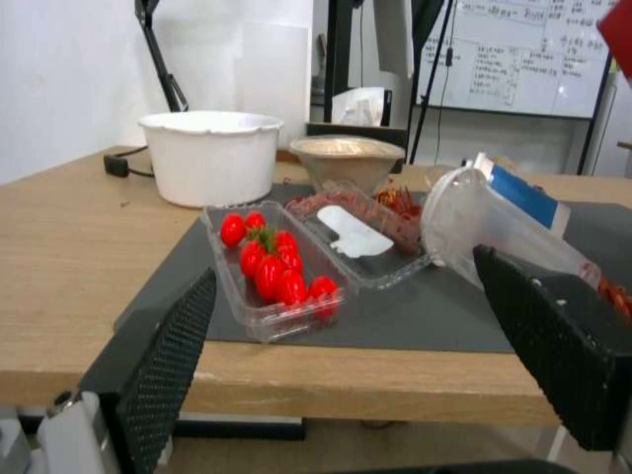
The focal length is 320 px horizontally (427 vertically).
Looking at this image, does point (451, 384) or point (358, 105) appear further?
point (358, 105)

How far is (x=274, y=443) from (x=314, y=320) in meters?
0.93

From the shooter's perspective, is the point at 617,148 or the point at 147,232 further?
the point at 617,148

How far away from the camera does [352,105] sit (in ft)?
2.40

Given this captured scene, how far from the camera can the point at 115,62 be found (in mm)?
743

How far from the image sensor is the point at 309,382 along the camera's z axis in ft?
0.69

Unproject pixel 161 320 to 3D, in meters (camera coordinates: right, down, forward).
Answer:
(-0.042, 0.016, 0.086)

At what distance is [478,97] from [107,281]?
2784 mm

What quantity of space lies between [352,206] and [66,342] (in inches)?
11.95

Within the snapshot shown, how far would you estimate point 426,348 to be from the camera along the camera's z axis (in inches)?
9.55

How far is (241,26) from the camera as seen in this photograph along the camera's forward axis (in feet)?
2.38

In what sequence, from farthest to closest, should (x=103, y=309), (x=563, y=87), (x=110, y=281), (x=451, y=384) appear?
1. (x=563, y=87)
2. (x=110, y=281)
3. (x=103, y=309)
4. (x=451, y=384)

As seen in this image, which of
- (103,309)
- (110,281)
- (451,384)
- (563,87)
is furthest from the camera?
(563,87)

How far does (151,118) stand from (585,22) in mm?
3147

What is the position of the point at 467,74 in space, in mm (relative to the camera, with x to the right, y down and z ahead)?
(1147, -968, 2440)

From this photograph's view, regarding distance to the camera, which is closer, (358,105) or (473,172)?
(473,172)

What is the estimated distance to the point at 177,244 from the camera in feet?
1.19

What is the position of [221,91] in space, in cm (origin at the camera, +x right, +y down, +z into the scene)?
(-23.1, -27.2, 76.6)

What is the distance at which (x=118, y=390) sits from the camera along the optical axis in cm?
6.8

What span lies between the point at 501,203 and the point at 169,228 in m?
0.37

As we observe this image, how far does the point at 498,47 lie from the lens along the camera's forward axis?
239.8 centimetres

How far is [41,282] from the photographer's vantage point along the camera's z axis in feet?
0.93

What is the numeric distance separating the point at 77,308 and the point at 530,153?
11.521 ft
